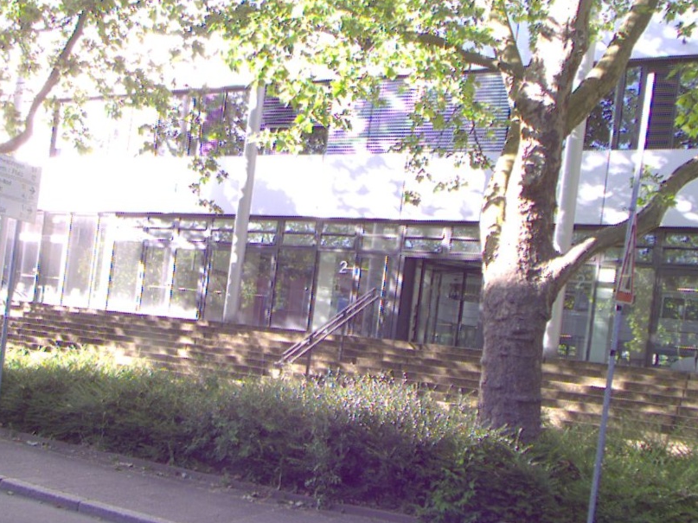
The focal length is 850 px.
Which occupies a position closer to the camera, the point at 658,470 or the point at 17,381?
the point at 658,470

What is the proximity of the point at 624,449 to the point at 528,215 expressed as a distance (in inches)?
106

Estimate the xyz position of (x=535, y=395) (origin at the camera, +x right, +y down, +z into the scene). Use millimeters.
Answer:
(1865, 1312, 8817)

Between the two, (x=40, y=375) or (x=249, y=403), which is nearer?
(x=249, y=403)

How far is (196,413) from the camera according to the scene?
31.8 ft

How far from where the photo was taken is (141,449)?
404 inches

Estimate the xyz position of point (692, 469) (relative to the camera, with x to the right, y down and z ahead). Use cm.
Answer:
(327, 194, 848)

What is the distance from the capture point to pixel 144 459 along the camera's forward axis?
9.93 metres

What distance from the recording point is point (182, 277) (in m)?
30.2

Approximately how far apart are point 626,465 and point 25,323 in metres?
17.0

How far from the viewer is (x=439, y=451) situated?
860 cm

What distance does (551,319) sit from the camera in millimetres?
9078

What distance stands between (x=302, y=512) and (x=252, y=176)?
13.1 metres

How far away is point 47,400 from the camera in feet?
35.6

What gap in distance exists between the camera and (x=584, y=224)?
68.9ft

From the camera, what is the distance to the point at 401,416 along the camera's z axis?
9.11 m

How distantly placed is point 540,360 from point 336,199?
609 inches

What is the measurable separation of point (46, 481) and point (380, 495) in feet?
11.4

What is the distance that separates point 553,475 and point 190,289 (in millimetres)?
23883

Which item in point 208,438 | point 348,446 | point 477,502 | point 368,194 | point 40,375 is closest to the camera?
point 477,502

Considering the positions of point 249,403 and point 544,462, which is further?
point 249,403

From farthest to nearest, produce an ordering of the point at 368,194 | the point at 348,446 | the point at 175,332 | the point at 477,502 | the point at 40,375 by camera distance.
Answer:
1. the point at 368,194
2. the point at 175,332
3. the point at 40,375
4. the point at 348,446
5. the point at 477,502

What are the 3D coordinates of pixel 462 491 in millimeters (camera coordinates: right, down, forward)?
(1072, 2113, 8148)
